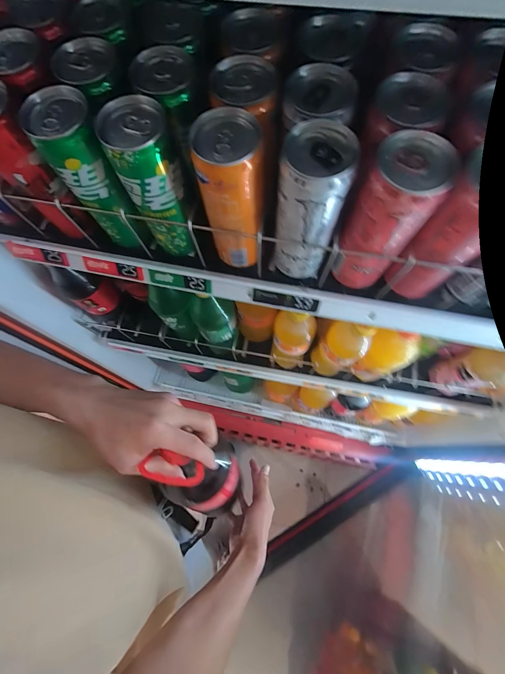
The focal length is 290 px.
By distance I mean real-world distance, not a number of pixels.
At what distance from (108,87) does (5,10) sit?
0.16 metres

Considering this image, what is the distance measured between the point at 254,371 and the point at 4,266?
452 millimetres

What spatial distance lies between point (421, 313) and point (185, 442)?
0.973ft

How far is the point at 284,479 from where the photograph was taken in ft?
4.32

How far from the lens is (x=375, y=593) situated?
1.05 metres

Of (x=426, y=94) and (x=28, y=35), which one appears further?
(x=28, y=35)

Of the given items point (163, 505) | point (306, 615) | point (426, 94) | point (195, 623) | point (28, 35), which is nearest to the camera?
point (426, 94)

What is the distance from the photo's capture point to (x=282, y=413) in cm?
92.1

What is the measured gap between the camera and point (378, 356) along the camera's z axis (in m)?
0.47

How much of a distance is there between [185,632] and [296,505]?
3.472ft

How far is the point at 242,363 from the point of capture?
0.60 m

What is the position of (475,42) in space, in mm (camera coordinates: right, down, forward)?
(187, -247, 241)

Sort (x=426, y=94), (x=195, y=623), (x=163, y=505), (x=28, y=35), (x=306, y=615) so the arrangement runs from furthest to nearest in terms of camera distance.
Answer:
(x=306, y=615) > (x=163, y=505) > (x=195, y=623) > (x=28, y=35) > (x=426, y=94)

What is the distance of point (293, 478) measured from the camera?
1.31 m

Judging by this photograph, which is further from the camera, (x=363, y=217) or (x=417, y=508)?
(x=417, y=508)

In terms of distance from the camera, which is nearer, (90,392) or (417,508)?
(90,392)

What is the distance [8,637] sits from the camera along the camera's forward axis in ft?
0.61

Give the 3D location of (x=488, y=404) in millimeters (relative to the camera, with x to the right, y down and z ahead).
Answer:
(474, 136, 578)

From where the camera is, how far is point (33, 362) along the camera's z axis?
0.32m

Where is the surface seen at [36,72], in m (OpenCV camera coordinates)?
(-0.181, -0.221, 0.240)

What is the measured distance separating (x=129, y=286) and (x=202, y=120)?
322 millimetres

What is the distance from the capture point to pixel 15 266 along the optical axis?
0.44m

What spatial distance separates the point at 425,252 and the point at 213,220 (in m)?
0.19
